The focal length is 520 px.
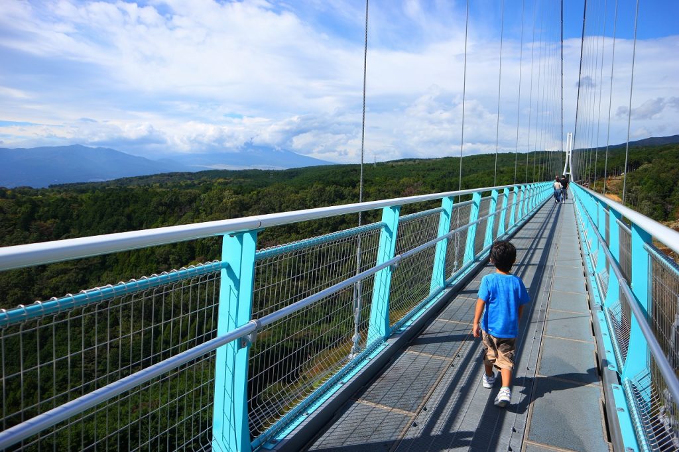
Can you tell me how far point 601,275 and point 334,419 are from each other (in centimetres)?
375

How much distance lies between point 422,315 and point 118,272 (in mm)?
2768

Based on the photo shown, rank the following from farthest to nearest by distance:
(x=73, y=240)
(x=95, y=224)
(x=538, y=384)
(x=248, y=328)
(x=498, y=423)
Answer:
(x=95, y=224)
(x=538, y=384)
(x=498, y=423)
(x=248, y=328)
(x=73, y=240)

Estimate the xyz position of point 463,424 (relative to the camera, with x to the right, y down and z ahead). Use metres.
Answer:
(0.69, 1.10, 2.88)

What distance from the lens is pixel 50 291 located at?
81.5 inches

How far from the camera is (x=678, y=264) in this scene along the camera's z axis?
7.14 feet

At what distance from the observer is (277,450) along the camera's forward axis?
2404 mm

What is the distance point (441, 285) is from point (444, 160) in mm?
52064

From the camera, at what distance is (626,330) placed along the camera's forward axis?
11.2 ft

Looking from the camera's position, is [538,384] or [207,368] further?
[538,384]

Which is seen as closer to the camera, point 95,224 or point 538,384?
point 538,384

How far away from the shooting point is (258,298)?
7.86ft

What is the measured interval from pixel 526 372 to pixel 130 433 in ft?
9.12

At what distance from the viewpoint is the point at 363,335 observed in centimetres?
381

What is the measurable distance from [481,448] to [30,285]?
7.28ft

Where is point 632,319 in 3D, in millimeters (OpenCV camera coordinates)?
(1634, 524, 2889)

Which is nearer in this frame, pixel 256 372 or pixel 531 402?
pixel 256 372

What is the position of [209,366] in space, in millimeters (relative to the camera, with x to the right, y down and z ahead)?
(-541, 588, 2158)

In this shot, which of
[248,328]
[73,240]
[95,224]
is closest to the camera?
[73,240]

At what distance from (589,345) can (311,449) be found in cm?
283

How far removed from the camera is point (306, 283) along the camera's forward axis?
2803 millimetres

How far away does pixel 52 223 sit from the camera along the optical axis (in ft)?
15.5

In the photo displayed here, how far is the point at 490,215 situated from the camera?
8930 millimetres
